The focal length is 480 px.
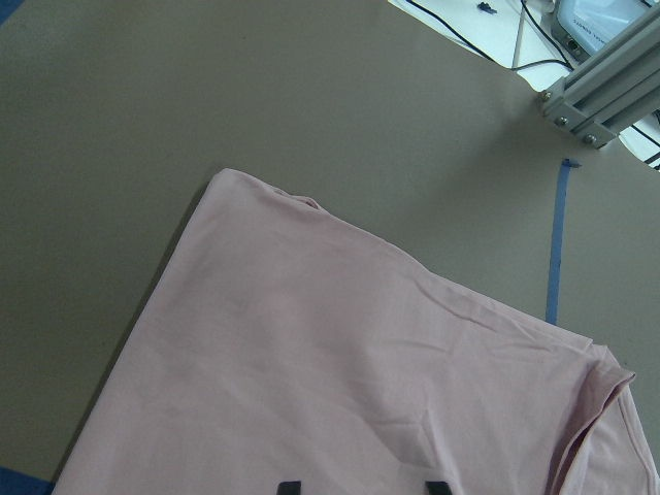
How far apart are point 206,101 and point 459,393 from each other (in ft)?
0.784

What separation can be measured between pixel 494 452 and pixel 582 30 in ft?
2.022

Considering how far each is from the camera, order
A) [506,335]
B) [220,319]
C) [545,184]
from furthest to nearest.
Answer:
1. [545,184]
2. [506,335]
3. [220,319]

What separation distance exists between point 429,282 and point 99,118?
0.221 m

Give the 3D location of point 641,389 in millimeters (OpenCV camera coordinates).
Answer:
(231, 103, 354)

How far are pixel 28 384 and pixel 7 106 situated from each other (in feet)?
0.477

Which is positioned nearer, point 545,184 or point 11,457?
point 11,457

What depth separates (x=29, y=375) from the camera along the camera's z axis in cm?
21.4

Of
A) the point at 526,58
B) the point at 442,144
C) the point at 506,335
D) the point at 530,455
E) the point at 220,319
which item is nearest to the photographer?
the point at 220,319

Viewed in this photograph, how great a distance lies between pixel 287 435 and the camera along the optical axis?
9.70 inches

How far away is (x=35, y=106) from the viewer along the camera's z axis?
25.7 centimetres

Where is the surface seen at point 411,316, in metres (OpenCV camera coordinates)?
(0.051, 0.041, 0.300)

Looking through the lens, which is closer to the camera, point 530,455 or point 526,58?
point 530,455

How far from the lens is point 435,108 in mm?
376

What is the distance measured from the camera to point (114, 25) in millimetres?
294

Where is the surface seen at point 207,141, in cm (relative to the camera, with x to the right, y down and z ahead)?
(-7.4, -6.6, 29.0)

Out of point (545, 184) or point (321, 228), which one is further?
point (545, 184)

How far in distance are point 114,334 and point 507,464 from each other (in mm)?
237

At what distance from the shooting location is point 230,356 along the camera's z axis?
25.0cm

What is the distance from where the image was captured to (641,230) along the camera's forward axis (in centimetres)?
42.2

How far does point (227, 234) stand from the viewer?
0.273 m

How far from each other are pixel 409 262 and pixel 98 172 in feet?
0.631

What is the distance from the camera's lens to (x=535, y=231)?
37.0cm
